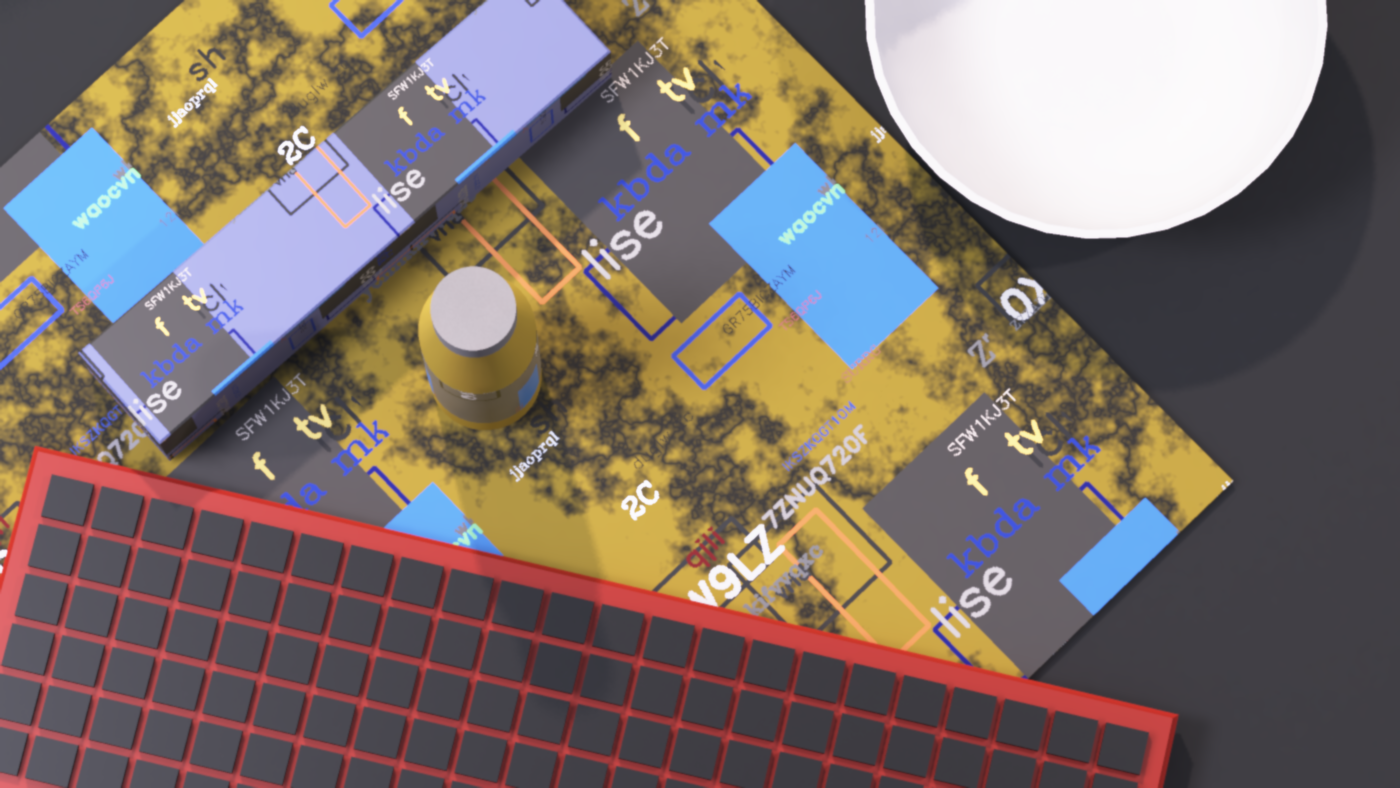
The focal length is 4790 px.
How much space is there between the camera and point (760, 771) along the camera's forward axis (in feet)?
5.744

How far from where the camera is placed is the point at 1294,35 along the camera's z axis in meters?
1.793

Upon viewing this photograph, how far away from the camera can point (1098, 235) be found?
5.775 ft

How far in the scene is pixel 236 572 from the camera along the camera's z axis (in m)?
1.766

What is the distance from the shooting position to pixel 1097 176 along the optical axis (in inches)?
71.06

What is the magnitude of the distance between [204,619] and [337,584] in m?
0.050

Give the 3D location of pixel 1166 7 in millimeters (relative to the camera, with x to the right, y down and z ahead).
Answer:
(177, -147, 1823)

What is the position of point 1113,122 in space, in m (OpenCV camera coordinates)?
(0.157, -0.103, 1.814)

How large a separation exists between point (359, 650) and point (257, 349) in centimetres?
11.7

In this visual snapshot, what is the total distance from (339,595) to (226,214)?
0.155 metres

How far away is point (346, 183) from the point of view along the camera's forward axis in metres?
1.769

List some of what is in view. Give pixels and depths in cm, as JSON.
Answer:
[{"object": "box", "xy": [345, 216], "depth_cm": 176.7}]

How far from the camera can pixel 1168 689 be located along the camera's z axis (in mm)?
1778

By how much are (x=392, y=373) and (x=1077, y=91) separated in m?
0.280

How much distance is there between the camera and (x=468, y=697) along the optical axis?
5.767ft
